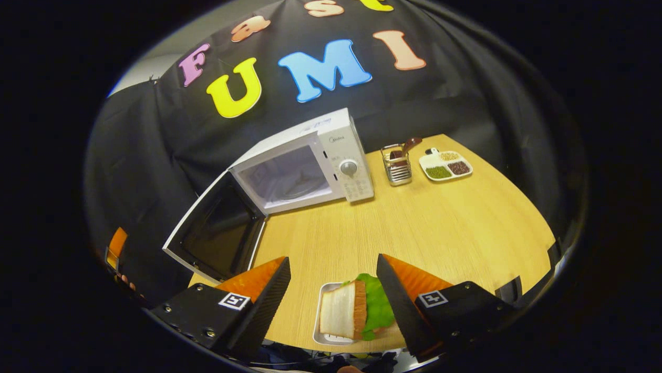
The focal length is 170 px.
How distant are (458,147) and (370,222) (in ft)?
1.73

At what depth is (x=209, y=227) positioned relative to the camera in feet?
1.05

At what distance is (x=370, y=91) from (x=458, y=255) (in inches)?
28.55

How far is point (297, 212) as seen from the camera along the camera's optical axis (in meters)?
0.55

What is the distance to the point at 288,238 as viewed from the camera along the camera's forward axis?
1.484 feet

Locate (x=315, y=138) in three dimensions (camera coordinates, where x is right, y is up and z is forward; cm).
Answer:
(-3.8, 13.2, 39.6)

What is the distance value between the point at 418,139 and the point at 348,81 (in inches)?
18.65

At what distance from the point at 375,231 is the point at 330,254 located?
0.404 ft

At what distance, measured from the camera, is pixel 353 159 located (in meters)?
0.40

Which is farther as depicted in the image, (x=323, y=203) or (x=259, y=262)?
(x=323, y=203)

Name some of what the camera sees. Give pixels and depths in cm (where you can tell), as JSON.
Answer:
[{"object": "white microwave oven", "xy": [302, 164]}, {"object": "small tray", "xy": [334, 340]}, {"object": "sandwich", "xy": [347, 310]}, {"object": "utensil rack", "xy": [397, 165], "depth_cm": 44.6}]

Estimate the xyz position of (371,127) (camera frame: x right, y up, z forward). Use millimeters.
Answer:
(180, 297, 693)

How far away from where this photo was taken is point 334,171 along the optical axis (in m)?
0.42

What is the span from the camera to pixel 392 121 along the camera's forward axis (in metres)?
0.67

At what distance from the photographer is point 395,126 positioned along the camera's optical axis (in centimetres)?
67.9

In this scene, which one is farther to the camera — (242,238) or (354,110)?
(354,110)

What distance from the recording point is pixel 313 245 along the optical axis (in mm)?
400

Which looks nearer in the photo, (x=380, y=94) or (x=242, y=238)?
(x=242, y=238)
